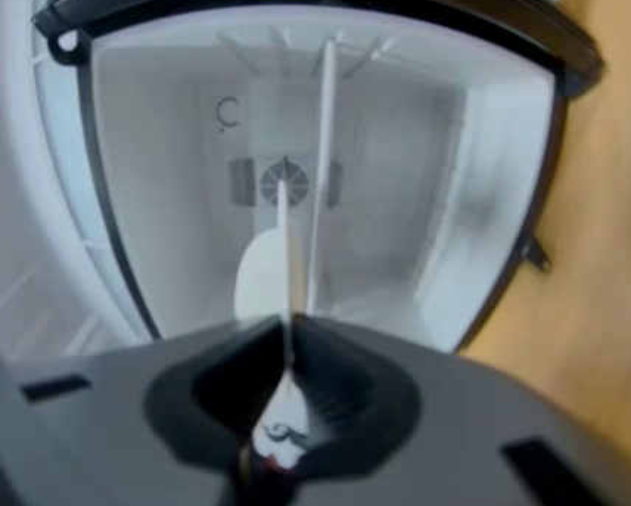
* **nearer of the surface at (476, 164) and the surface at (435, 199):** The surface at (476, 164).
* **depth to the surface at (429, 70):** 16.6 cm.
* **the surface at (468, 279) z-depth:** 27.3 cm.
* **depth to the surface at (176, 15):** 7.6 cm.
